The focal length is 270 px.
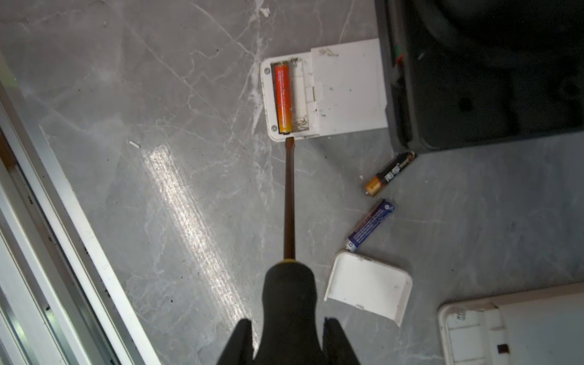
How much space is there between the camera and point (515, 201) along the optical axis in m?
0.199

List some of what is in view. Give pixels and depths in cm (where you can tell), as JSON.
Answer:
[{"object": "blue battery", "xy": [370, 225], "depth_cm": 19.5}, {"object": "white cover", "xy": [368, 288], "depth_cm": 20.3}, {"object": "screwdriver", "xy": [289, 202]}, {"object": "black-and-gold battery", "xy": [388, 174], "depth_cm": 19.4}]

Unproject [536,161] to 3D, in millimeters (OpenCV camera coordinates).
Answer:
(176, -14, 198)

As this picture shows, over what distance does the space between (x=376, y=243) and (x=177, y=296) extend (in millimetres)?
157

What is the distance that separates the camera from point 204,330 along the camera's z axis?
211 mm

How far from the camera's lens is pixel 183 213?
0.210 meters

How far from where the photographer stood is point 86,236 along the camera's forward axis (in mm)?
216

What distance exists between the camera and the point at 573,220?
0.650 feet

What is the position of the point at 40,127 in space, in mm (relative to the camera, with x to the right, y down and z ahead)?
(-202, -41, 213)

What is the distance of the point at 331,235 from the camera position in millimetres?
205

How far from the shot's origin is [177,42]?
207 millimetres

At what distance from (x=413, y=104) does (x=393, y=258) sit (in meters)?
0.138

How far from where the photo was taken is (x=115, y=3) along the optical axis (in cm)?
20.8

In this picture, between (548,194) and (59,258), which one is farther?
(59,258)

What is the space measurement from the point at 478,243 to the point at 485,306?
4.0 centimetres

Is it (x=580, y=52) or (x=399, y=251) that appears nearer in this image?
(x=580, y=52)

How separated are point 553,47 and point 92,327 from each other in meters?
0.322

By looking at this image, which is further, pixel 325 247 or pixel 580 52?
pixel 325 247
